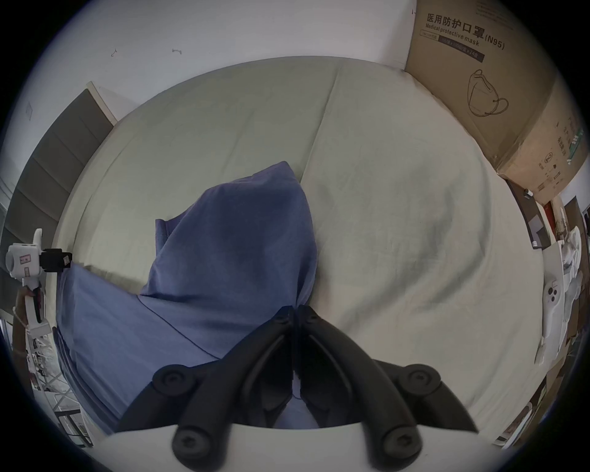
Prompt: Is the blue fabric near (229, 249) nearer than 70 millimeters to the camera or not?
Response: No

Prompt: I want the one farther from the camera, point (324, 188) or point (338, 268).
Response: point (324, 188)

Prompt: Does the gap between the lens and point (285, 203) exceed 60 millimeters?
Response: Yes

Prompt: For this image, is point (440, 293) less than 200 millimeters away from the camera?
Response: Yes

